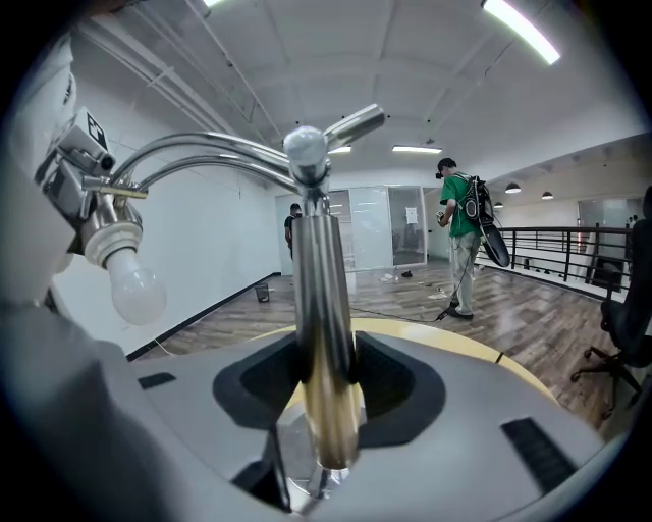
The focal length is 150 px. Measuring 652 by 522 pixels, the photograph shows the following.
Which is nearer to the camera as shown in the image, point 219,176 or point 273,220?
point 219,176

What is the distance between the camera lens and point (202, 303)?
1.889 meters

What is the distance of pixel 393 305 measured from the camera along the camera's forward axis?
1941 millimetres

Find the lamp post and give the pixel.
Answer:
[321, 286]

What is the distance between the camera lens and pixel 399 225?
4.128 metres

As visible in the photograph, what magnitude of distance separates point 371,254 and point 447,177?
3112 mm

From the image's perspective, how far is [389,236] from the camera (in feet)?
13.734

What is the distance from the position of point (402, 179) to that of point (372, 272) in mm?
2876

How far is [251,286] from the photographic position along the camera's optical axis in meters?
3.214

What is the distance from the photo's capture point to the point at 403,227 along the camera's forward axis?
411.9cm

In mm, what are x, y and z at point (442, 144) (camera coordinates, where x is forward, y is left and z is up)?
(3168, -3281, 3187)

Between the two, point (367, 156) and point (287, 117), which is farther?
point (367, 156)

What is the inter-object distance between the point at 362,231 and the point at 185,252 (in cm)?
397.9

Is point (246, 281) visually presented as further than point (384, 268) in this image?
No

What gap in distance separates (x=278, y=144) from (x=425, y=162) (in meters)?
4.281

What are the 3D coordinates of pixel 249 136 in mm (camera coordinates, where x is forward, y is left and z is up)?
(2817, 1815, 2804)

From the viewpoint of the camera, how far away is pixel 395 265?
424.4cm

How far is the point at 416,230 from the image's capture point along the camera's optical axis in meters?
4.087
